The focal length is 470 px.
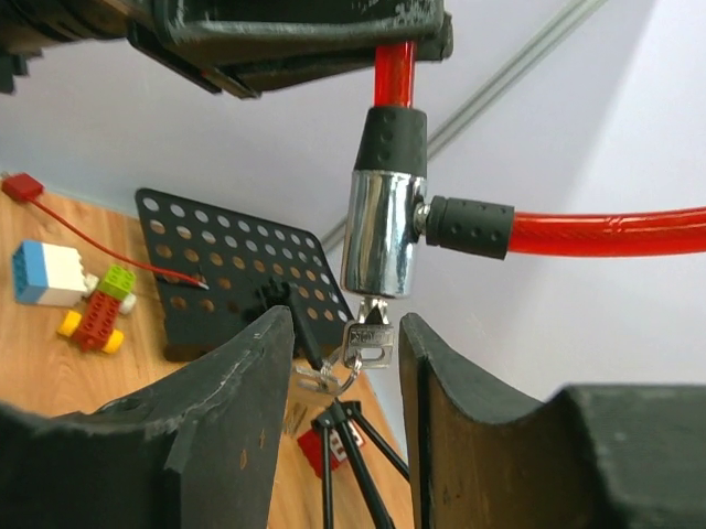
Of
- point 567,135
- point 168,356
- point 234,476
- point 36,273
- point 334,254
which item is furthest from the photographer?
point 334,254

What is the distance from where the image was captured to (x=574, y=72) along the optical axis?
804mm

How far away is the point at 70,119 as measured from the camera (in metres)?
0.638

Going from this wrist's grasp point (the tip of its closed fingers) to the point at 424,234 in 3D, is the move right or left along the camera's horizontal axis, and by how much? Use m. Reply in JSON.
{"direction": "right", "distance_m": 0.025}

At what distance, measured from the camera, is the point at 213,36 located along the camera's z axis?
0.470 feet

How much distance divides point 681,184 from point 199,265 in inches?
27.88

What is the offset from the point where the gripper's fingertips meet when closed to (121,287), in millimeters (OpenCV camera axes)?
(-272, 10, 417)

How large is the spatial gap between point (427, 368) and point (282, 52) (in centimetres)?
11.0

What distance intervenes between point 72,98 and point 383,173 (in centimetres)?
63.5

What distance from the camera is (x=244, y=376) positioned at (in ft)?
0.304

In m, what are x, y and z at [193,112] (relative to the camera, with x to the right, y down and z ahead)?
(-0.236, -0.225, 0.702)

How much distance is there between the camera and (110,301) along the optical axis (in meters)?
0.561

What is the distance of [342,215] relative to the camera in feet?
3.356

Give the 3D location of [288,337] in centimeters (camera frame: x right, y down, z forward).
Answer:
(-1.9, 2.2, 14.0)

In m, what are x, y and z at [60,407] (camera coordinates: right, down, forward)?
(-0.289, 0.141, 0.471)

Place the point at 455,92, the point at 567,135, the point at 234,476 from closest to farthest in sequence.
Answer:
the point at 234,476, the point at 567,135, the point at 455,92

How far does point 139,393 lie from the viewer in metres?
0.083

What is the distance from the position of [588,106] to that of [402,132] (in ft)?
2.532

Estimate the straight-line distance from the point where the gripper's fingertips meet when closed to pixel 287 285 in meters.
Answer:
0.594

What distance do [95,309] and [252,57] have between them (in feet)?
1.592

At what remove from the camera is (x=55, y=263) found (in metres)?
0.536

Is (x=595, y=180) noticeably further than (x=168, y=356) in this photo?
Yes

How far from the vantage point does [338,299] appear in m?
0.914

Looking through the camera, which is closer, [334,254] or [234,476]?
[234,476]

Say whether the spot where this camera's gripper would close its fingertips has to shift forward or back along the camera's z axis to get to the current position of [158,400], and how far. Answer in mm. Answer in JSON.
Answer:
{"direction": "back", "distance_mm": 73}

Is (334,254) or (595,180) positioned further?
(334,254)

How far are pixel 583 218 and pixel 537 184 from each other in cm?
72.8
